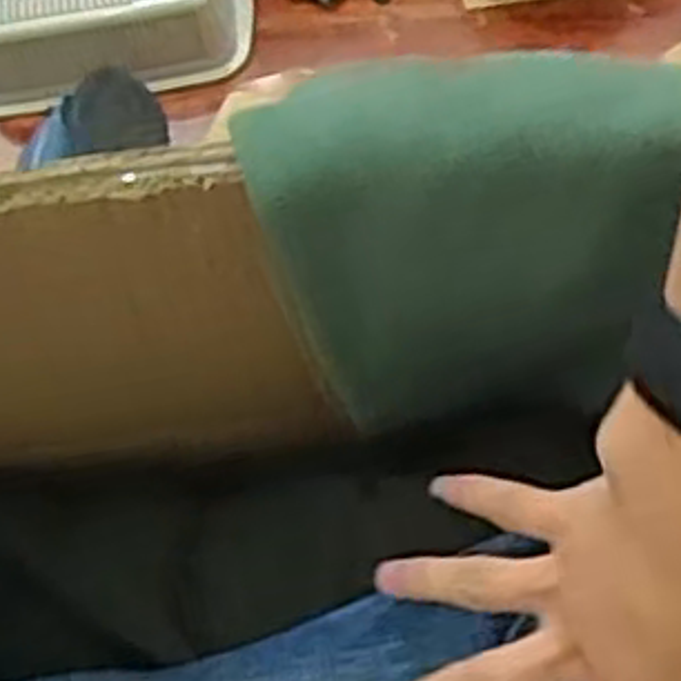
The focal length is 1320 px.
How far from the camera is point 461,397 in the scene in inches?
21.62

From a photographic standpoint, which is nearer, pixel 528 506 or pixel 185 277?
pixel 528 506

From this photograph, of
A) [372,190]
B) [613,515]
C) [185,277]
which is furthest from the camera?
[185,277]

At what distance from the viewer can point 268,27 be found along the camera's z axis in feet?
3.724

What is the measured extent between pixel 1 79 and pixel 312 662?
2.437 feet

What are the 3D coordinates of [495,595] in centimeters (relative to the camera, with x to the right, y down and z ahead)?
(5.1, 8.3, 44.5)

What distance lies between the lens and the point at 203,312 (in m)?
0.531

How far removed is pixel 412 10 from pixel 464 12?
46 mm

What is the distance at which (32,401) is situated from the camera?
1.871 feet

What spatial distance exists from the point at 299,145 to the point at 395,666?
20.9 centimetres

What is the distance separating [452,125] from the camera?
428mm

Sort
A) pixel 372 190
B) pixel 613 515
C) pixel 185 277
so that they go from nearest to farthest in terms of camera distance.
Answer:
pixel 613 515 < pixel 372 190 < pixel 185 277

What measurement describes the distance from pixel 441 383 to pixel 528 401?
0.047 metres

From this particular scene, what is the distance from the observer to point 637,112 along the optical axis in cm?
42.3

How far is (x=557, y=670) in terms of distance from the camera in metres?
0.417

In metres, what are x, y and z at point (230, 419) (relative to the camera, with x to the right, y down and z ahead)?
(-0.050, 0.035, 0.609)

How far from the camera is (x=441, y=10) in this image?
45.28 inches

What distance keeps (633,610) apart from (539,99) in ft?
0.549

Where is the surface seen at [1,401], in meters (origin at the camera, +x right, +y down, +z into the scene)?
(-0.144, 0.025, 0.567)

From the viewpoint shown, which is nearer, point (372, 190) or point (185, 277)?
point (372, 190)

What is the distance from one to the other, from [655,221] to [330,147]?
10.8 centimetres

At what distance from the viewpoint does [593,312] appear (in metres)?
0.474
